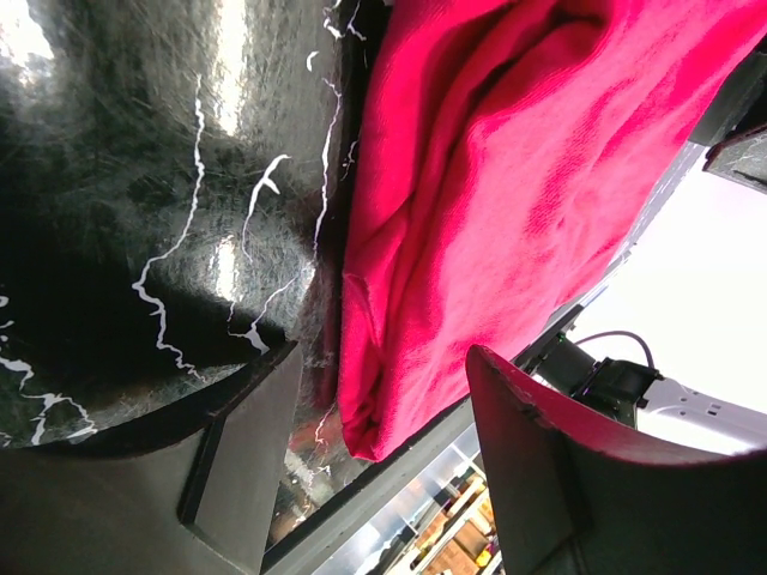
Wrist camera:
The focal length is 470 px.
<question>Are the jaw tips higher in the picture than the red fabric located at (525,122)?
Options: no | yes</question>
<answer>no</answer>
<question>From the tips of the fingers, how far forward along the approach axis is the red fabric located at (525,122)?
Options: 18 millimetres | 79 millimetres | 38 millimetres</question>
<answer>18 millimetres</answer>
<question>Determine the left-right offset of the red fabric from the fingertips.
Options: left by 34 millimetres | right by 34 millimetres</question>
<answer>right by 34 millimetres</answer>
